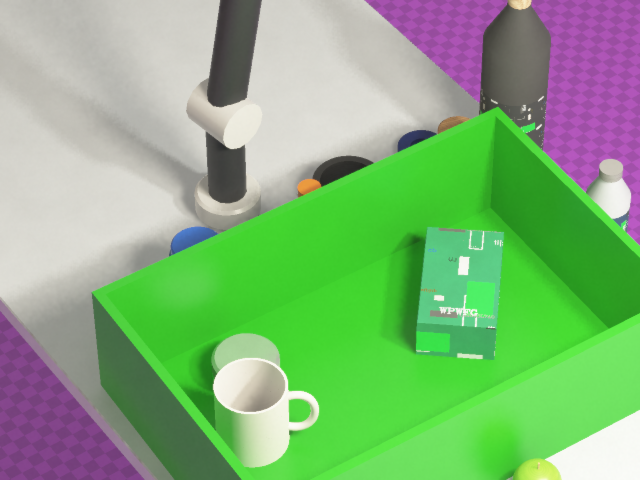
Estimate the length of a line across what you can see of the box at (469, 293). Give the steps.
Real span ≈ 9.8 cm
Edges: (420, 290), (498, 296)
Apparent span = √((498 - 420)² + (296 - 290)²) = 78 px
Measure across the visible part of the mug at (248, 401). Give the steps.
Real span ≈ 12.1 cm
Edges: (219, 372), (288, 441)
Apparent span = √((288 - 219)² + (441 - 372)²) = 98 px
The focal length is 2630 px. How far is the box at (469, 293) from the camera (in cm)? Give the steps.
Depth = focal length · real span / apparent span = 2630 · 9.8 / 78 = 330.4 cm
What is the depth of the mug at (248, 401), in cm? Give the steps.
Depth = focal length · real span / apparent span = 2630 · 12.1 / 98 = 324.7 cm
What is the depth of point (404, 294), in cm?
339.1
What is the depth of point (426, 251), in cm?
336.0
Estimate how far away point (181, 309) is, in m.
3.266
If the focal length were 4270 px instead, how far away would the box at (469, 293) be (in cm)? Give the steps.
Depth = focal length · real span / apparent span = 4270 · 9.8 / 78 = 536.5 cm
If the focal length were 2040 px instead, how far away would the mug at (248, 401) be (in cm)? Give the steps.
Depth = focal length · real span / apparent span = 2040 · 12.1 / 98 = 251.9 cm
